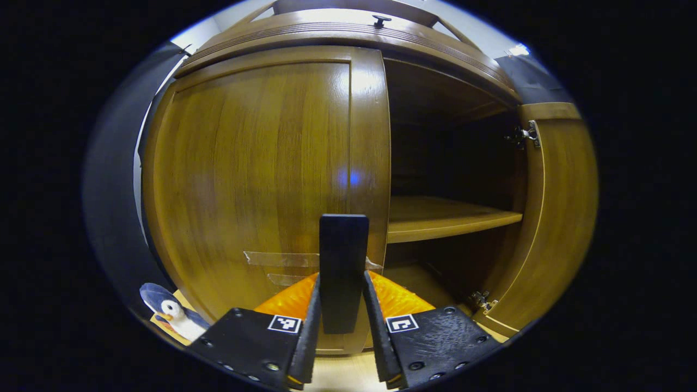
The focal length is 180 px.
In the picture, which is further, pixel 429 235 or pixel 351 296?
pixel 429 235

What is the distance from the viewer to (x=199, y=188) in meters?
0.126

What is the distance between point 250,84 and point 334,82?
0.083m

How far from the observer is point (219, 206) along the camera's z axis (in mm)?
132

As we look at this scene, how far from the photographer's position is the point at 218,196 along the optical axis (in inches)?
5.14

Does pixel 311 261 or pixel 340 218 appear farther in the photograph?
pixel 311 261

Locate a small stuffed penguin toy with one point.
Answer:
[169, 314]

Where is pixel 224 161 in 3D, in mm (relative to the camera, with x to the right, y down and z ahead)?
(-111, -38, 126)

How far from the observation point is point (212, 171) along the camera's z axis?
0.126m

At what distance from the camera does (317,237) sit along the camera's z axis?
14.6cm

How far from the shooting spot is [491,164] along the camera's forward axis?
0.849 feet

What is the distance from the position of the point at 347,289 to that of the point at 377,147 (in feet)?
0.428

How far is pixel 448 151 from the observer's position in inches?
16.18

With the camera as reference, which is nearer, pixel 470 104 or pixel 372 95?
pixel 372 95

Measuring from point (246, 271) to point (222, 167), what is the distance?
0.393 feet

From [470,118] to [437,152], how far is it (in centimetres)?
18.4

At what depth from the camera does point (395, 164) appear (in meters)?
0.513

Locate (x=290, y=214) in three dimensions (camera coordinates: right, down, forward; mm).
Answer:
(-47, 15, 140)
